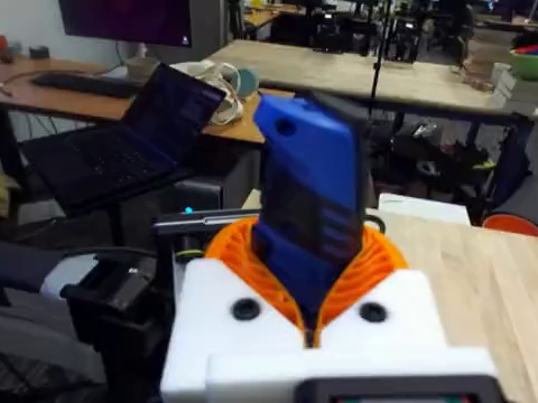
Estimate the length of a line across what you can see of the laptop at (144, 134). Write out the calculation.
True size ~ 40.9 cm
Edge pixels: (51, 188), (221, 91)
Size in the image = sqrt((221 - 51)**2 + (188 - 91)**2) = 196 px
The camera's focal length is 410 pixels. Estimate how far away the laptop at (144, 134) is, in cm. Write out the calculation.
Distance from the camera = focal length * true size / size in the image = 410 * 40.9 / 196 = 85.6 cm
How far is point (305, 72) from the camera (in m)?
2.32
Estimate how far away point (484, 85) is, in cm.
235.6
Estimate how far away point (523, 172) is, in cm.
220.4
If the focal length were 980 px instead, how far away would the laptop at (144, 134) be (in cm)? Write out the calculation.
Distance from the camera = focal length * true size / size in the image = 980 * 40.9 / 196 = 204.5 cm
